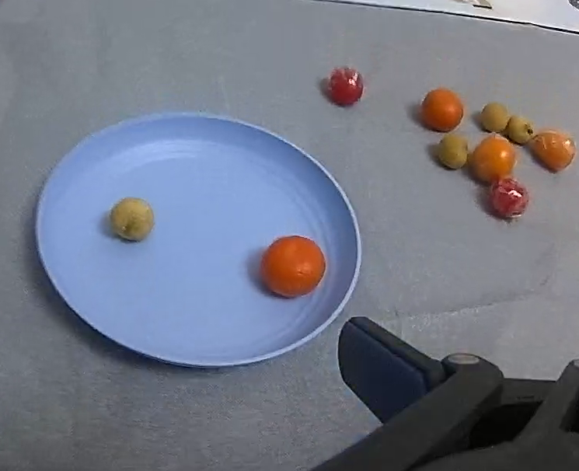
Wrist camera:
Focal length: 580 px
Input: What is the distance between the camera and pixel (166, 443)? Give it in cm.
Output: 28.1 cm
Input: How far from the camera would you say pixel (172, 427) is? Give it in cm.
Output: 28.7 cm
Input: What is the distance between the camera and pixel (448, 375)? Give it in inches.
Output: 4.1 in
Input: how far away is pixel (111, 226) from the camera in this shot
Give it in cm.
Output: 34.8 cm
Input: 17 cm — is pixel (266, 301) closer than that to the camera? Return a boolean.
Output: false
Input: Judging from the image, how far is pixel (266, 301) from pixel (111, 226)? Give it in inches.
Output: 4.2 in
